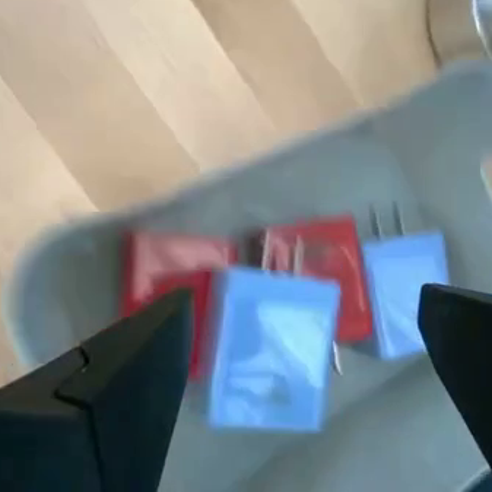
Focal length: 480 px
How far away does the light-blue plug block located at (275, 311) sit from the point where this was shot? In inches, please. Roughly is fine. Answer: 7 inches, roughly.
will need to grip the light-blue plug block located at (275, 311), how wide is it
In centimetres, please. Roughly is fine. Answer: It measures about 4 centimetres.
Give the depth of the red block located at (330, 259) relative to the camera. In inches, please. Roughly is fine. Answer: I'd say 8 inches.
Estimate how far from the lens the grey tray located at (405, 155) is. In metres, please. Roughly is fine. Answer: About 0.25 metres from the camera.
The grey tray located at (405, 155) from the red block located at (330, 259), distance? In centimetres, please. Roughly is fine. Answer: I'd say 8 centimetres.
